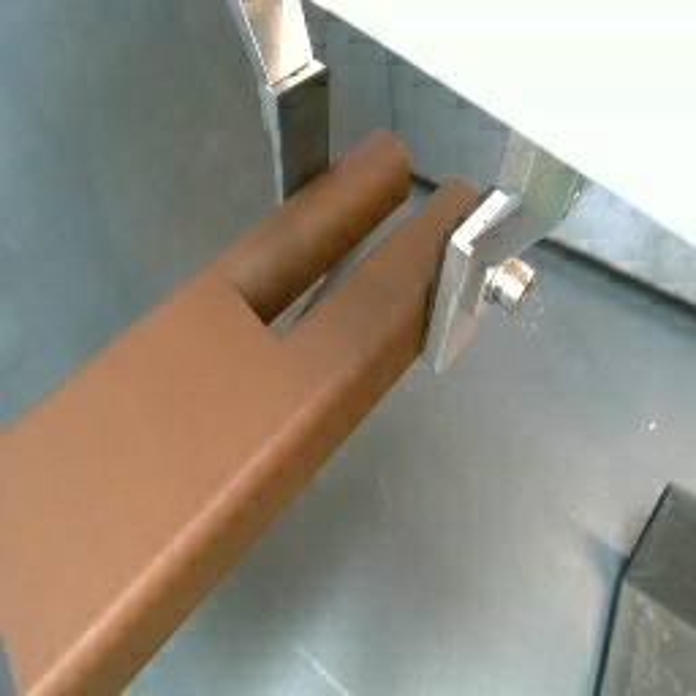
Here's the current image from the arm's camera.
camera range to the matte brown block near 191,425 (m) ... 0.112
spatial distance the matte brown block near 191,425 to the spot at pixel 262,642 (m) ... 0.129
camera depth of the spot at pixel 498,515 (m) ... 0.224
